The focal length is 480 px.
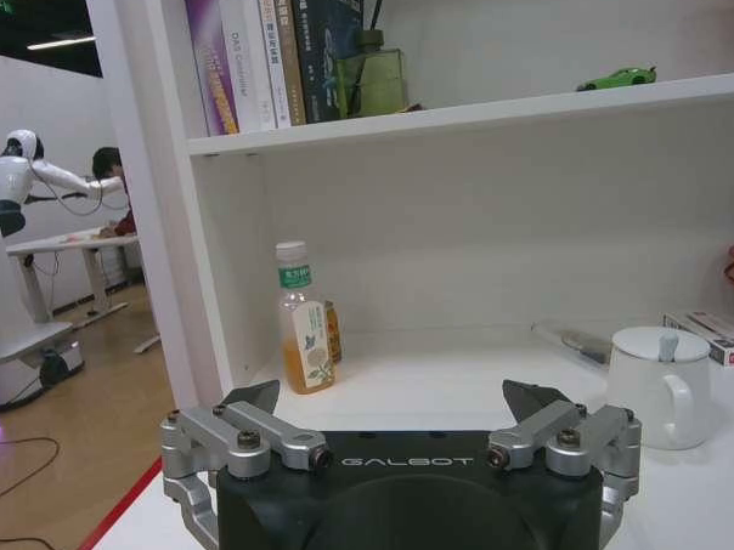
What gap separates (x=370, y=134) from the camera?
54.7 cm

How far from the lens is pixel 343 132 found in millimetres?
546

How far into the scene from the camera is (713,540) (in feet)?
1.149

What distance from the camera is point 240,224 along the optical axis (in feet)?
2.312

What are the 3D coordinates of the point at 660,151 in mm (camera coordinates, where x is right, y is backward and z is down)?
(439, -712, -186)

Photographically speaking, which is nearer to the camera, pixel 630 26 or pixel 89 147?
pixel 630 26

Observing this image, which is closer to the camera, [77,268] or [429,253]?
[429,253]

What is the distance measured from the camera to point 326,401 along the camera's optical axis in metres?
0.623

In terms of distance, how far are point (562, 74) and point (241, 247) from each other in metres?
0.539

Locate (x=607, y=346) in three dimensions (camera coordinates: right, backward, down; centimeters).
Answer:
(33.5, -66.2, 10.0)

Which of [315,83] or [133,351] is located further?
[133,351]

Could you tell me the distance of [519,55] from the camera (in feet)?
2.325

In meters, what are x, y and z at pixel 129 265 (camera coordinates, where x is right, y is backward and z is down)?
(-2.548, -5.109, -0.103)

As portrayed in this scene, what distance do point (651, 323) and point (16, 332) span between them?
2.908 metres

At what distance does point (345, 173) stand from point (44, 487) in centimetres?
182.3

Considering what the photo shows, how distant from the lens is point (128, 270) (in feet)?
16.695

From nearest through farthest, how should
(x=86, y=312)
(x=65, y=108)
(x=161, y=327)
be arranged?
(x=161, y=327) → (x=86, y=312) → (x=65, y=108)

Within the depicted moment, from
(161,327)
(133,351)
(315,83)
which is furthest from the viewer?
(133,351)

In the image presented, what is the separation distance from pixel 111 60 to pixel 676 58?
88.4 cm

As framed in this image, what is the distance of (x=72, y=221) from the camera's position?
431.0cm

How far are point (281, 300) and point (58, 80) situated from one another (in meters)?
5.003

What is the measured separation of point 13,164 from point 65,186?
275mm

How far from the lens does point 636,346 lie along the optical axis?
1.531 ft
